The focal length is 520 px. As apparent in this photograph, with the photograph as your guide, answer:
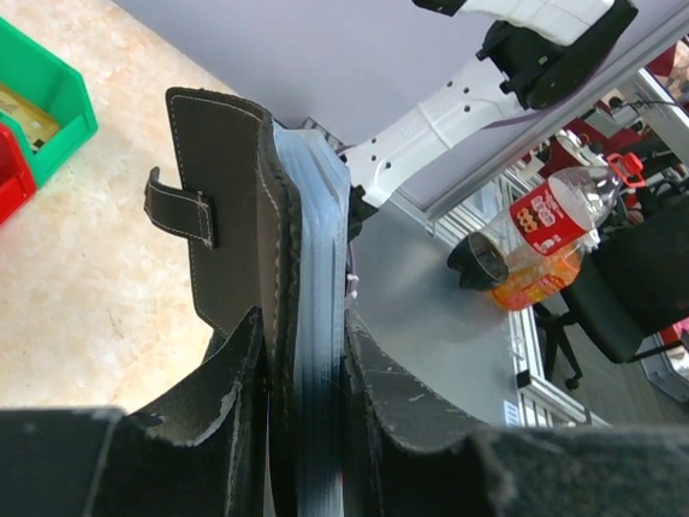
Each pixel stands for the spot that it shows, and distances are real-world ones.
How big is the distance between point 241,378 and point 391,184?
0.519 metres

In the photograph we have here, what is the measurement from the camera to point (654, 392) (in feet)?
11.771

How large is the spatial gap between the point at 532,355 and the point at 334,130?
55.2 centimetres

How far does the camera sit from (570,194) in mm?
831

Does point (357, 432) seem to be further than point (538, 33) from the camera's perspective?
No

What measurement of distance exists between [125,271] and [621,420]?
320.7 cm

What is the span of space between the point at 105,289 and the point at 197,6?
53.1 centimetres

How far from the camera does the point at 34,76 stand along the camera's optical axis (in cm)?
51.5

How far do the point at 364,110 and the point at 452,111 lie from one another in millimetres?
374

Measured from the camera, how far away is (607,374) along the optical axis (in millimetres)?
3227

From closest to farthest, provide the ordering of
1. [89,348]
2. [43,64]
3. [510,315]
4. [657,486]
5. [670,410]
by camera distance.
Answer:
1. [657,486]
2. [89,348]
3. [43,64]
4. [510,315]
5. [670,410]

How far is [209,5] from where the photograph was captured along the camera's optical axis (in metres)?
0.802

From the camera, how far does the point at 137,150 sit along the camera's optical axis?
2.038 ft

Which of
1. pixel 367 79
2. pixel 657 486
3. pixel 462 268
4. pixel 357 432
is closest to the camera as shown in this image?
pixel 657 486

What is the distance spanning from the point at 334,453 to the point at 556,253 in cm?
85.2

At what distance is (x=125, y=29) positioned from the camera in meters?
0.727

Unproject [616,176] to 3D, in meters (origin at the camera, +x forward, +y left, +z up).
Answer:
(0.791, -0.397, 0.121)

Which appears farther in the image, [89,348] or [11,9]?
[11,9]

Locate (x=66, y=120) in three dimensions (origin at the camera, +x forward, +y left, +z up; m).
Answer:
(0.543, 0.305, 0.151)

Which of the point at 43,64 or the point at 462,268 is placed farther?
the point at 462,268

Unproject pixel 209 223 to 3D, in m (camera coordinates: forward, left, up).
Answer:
(0.182, 0.048, 0.013)

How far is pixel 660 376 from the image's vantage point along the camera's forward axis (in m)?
3.657

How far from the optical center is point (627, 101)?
3.371 feet
